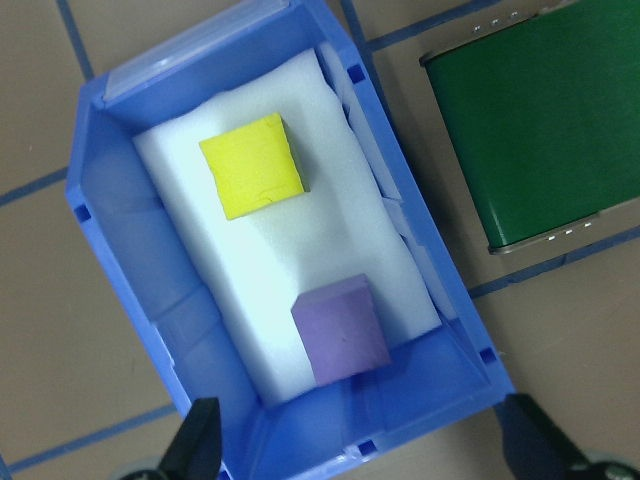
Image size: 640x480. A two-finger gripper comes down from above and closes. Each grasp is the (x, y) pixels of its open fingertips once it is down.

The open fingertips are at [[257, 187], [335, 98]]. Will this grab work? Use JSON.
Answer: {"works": false, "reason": "finger_hits_object"}

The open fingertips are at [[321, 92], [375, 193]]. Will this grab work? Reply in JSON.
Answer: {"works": false, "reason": "misses"}

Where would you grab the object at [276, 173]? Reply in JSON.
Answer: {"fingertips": [[210, 188], [309, 152]]}

